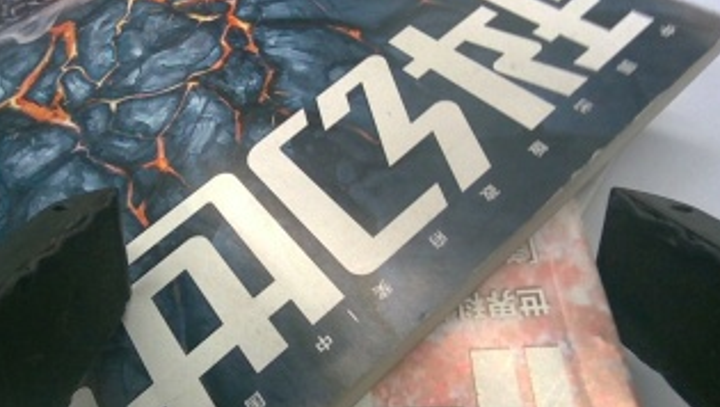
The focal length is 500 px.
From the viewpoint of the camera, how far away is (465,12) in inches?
4.62

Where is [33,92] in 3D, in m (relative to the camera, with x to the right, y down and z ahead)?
(-0.090, -0.031, 0.128)

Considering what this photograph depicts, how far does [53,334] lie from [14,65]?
0.112m

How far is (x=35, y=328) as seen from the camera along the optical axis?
59mm

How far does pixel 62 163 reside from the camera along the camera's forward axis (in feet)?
0.370

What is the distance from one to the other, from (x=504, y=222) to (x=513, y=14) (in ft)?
0.177

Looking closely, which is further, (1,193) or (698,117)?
(698,117)

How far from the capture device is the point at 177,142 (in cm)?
11.1

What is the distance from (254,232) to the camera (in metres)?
0.096

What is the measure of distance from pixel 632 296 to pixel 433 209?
1.33 inches

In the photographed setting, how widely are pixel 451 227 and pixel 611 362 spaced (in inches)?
1.27

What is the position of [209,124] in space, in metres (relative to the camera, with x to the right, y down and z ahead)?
(-0.035, -0.018, 0.112)

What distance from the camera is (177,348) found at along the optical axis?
3.41 inches

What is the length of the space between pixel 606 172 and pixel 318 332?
0.085 meters

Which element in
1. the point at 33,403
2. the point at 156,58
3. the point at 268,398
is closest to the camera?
the point at 33,403

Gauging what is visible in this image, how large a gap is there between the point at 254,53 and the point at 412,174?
54mm

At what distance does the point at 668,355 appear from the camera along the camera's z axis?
7.7 cm

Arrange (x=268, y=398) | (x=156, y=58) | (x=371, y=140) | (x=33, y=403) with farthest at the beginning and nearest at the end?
1. (x=156, y=58)
2. (x=371, y=140)
3. (x=268, y=398)
4. (x=33, y=403)

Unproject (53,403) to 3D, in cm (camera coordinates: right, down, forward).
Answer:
(-4.0, 2.6, 6.3)

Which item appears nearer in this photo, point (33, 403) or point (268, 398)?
point (33, 403)

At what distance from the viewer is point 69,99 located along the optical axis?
124 millimetres

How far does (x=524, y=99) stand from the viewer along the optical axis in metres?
0.102

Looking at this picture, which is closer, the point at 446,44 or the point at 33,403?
the point at 33,403
